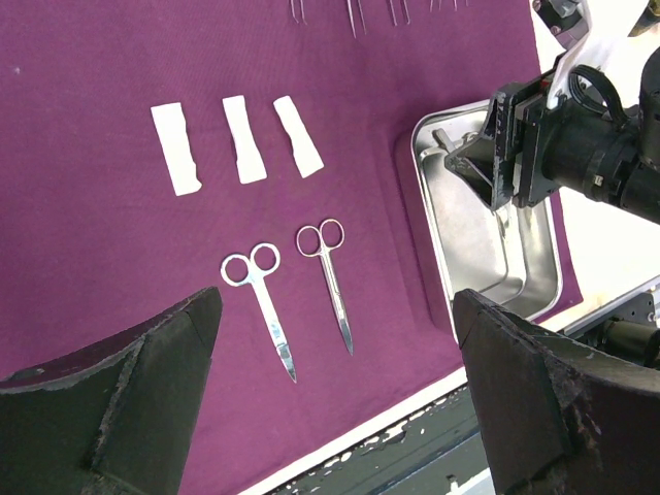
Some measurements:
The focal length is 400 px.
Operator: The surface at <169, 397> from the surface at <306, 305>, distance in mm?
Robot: 276 mm
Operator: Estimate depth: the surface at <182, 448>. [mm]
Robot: 115 mm
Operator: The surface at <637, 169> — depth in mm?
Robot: 250 mm
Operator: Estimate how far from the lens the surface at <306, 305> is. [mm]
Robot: 382 mm
